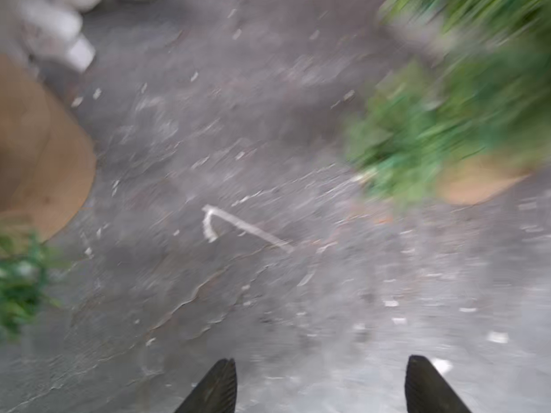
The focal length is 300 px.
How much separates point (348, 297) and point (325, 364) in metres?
0.045

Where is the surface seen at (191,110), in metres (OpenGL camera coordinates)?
(-0.066, 0.074, -0.260)

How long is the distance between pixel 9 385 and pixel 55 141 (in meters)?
0.132

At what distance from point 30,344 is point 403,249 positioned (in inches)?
9.66

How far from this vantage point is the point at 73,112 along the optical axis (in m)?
0.254

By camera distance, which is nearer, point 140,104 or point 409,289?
point 409,289

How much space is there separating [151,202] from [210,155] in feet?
0.174

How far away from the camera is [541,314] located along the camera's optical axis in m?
0.206

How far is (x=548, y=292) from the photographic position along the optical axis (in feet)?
0.693

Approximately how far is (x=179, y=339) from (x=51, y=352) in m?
0.070

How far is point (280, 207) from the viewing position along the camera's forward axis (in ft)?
0.762

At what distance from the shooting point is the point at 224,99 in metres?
0.264

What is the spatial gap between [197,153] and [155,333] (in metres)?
0.122

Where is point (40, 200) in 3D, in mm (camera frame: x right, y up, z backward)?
(-141, 3, -209)

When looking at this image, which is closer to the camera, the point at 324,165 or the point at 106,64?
the point at 324,165

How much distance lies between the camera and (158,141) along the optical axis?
24.8cm

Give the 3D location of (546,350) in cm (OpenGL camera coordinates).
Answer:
(20.4, -10.2, -19.6)

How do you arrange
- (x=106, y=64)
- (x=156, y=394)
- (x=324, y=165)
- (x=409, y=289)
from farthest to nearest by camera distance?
(x=106, y=64) → (x=324, y=165) → (x=409, y=289) → (x=156, y=394)

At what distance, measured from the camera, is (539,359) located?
7.66 inches

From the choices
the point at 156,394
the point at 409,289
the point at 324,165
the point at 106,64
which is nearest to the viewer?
the point at 156,394

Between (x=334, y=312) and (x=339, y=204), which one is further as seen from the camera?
(x=339, y=204)

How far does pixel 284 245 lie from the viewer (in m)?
0.221

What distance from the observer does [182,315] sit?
0.204m
